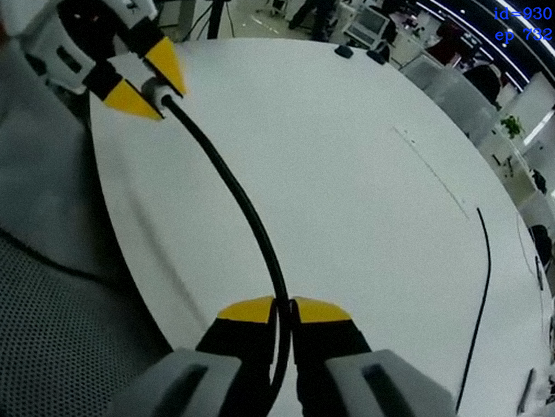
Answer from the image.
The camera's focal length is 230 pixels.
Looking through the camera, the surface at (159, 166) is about 25.2 centimetres away.
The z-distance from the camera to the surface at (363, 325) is 22.4 centimetres.
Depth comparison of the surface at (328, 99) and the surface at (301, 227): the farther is the surface at (328, 99).
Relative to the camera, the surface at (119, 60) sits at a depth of 33.5 centimetres.
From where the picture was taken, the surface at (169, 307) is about 18.3 centimetres away.
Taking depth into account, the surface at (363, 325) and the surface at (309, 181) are 19.5 centimetres apart.
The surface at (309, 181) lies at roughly 30.7 centimetres from the camera.
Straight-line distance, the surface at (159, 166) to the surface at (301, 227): 18.5 centimetres.
